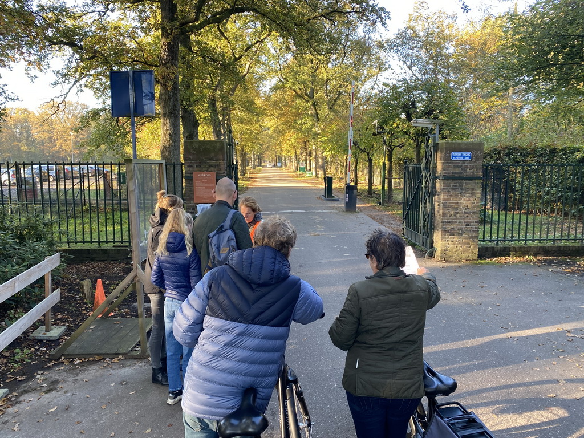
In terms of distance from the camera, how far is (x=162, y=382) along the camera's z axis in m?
4.16

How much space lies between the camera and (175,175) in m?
9.27

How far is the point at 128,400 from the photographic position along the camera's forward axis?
3932 millimetres

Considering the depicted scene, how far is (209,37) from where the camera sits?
21828mm

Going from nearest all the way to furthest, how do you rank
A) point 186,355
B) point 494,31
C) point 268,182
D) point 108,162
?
point 186,355
point 108,162
point 494,31
point 268,182

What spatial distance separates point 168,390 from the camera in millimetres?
4035

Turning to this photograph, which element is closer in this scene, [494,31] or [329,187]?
[329,187]

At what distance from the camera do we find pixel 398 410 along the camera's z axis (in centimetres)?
239

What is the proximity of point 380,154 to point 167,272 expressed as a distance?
22965mm

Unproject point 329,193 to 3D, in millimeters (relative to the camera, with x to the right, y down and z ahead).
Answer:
(2040, -1386, 22938)

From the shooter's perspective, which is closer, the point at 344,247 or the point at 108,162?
the point at 108,162

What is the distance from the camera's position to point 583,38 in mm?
11305

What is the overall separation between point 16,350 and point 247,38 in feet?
77.8

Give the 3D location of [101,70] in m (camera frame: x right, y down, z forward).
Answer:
(-6.16, -4.79, 13.55)

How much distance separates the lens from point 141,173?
520 centimetres

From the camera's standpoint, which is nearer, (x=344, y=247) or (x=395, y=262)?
(x=395, y=262)

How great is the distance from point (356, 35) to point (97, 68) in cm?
2150

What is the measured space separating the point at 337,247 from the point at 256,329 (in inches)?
328

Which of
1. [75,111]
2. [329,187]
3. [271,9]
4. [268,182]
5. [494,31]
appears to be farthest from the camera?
[75,111]

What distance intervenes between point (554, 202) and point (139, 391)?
16013 mm

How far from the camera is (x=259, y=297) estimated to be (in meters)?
2.21

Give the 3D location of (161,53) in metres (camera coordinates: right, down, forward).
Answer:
(-3.74, -4.75, 12.05)

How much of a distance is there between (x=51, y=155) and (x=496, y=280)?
79107 mm
